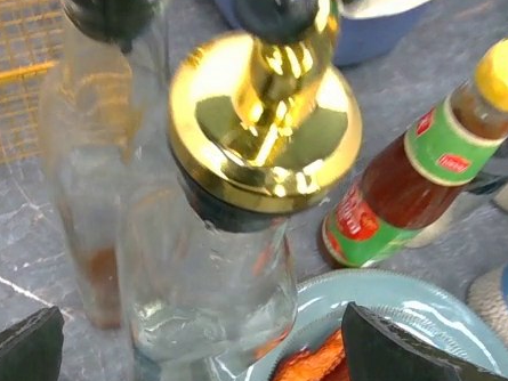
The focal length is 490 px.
Q: Looking from the camera, on which side of the shiny gold cap at pixel (264,112) would you find the small bottle at pixel (418,172), right or left?
A: right
Q: With sorted(objs, key=lambda o: -o.x), would the small bottle at pixel (418,172) appear before or after a detection at the image's centre column?
A: before
Q: Suppose you skip the small bottle at pixel (418,172) except when it is farther from the camera than the shiny gold cap at pixel (264,112). Do you skip the small bottle at pixel (418,172)?
A: no
